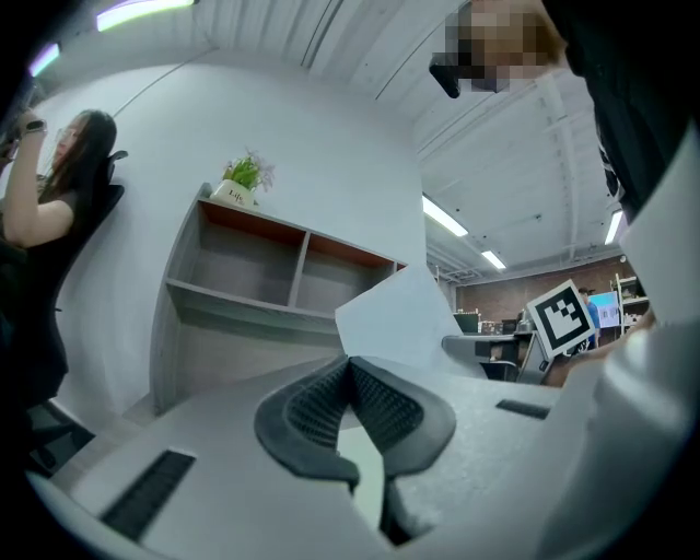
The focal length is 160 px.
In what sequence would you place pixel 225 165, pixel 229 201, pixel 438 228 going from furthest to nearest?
pixel 438 228 > pixel 225 165 > pixel 229 201

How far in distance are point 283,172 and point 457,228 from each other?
2.81m

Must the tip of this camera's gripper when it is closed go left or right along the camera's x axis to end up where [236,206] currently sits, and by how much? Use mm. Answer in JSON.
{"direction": "left", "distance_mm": 301}

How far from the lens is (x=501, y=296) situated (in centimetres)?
391.7

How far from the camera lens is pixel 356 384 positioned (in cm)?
9.6

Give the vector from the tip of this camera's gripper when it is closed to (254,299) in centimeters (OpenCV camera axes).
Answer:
(-29.9, 1.6, 34.5)

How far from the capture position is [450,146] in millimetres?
1468

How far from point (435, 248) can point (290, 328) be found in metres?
3.97

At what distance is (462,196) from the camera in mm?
2198

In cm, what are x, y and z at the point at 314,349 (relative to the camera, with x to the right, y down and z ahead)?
(-11.9, 24.1, 50.8)

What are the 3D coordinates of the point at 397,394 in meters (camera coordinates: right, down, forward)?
(0.021, 0.054, 0.064)

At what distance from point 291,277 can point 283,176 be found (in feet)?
1.35

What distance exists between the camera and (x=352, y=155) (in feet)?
2.55

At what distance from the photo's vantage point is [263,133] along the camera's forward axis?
55.8 centimetres

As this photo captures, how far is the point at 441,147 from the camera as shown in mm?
1516

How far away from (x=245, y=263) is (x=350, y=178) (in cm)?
60.9

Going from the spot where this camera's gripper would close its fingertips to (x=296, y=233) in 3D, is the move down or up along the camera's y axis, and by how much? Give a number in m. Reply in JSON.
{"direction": "up", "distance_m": 0.176}

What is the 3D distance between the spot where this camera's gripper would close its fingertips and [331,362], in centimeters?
2.4

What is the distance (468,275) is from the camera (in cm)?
448.5

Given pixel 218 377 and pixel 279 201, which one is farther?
pixel 279 201

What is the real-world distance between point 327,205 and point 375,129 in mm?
890

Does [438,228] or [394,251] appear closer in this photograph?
[394,251]

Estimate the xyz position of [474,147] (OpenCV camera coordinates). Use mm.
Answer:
(1477, -1550, 1380)

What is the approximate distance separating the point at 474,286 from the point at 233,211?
6.26m

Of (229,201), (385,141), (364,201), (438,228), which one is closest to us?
(229,201)

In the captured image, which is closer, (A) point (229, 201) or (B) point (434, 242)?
(A) point (229, 201)

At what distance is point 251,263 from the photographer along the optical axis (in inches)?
18.41
